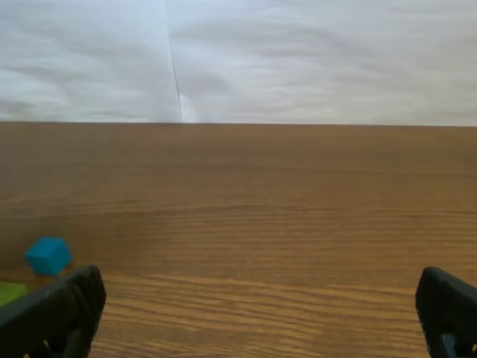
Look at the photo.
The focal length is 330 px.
To tow the green cube @ (x=6, y=291) toward the nearer side edge of the picture, do you pull it right?

no

Relative to the small blue cube @ (x=48, y=258), which way, right or left in the camera view, is the gripper's sideways misalignment?

right

Moving the green cube @ (x=6, y=291) away from the photo's centre by pushing: which side is the pusher on, right or left?

right

